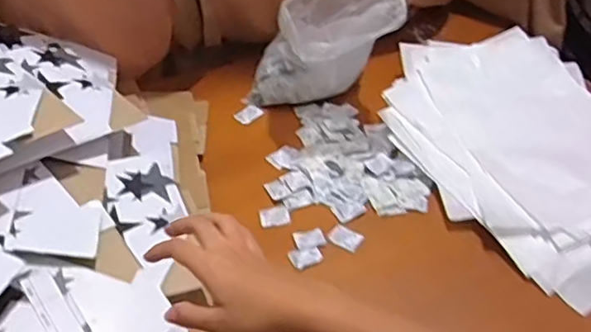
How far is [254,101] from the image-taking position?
994 millimetres

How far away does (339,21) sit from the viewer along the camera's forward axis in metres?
0.864

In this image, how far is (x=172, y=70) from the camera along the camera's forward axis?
1.098 metres

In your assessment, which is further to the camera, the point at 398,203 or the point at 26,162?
the point at 398,203

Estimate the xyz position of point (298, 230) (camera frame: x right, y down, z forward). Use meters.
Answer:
(0.004, 0.086, 0.815)

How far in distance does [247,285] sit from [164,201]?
1.043ft

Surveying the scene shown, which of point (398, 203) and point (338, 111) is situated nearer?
point (398, 203)

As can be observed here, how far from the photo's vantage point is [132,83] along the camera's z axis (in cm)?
98.7

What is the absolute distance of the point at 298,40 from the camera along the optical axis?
2.688 ft

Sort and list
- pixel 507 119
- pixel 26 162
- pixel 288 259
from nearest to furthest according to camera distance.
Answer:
pixel 26 162 → pixel 288 259 → pixel 507 119

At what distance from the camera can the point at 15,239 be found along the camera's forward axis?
0.628 m

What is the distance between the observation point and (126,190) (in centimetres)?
74.1

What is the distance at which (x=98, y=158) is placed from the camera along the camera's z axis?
2.492 ft

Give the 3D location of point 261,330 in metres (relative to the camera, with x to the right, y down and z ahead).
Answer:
(-0.025, 0.120, 0.447)

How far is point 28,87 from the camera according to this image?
0.715 m

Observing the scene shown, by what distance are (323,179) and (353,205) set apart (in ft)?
0.189

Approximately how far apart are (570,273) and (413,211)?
0.664 ft

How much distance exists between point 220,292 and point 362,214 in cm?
40.9

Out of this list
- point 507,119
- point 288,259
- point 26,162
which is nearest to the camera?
point 26,162

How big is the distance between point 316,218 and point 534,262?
10.84 inches

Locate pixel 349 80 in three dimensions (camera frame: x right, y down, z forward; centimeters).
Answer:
(8.8, -14.2, 100.4)

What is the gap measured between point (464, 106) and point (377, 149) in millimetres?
152
